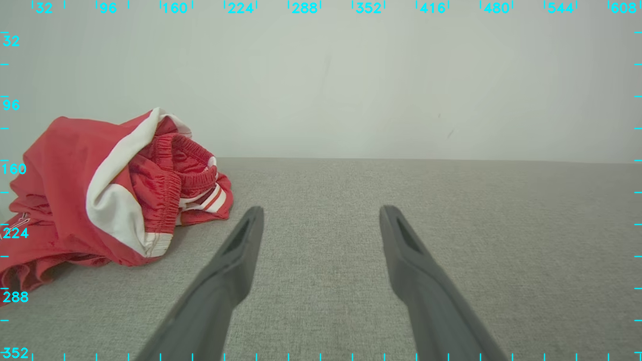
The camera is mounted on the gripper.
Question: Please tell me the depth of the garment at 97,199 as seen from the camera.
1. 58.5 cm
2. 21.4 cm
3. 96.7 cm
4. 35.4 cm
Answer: 2

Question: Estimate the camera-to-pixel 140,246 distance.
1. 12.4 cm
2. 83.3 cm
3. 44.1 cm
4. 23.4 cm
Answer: 4

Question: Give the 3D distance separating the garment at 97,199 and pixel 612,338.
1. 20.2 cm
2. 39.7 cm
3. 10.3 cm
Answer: 2

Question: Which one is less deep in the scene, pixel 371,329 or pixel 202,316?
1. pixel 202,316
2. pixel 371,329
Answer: 1

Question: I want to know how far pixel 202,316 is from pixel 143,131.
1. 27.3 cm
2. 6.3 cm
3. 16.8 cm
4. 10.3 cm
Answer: 1

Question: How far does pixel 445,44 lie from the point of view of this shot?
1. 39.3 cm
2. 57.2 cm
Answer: 2

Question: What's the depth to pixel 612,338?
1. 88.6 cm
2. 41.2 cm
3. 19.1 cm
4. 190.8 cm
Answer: 3

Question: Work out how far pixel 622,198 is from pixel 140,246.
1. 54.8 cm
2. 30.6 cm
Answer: 1

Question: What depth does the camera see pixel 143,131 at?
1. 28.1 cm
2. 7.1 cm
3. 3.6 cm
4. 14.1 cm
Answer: 1

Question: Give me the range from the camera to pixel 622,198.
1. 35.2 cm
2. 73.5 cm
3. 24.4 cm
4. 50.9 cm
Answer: 1

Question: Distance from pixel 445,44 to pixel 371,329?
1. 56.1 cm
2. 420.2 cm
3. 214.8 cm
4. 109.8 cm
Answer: 1

